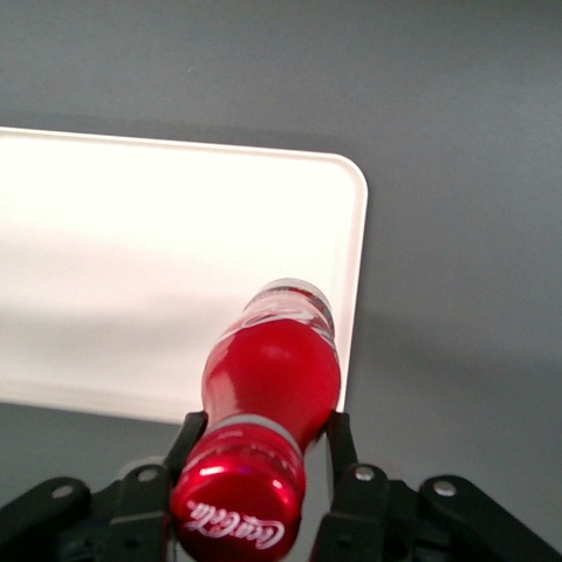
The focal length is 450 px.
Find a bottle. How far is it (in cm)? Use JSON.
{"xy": [273, 379], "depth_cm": 14.8}
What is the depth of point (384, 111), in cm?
41.2
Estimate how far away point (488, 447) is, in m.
0.446
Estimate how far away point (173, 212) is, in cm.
43.3
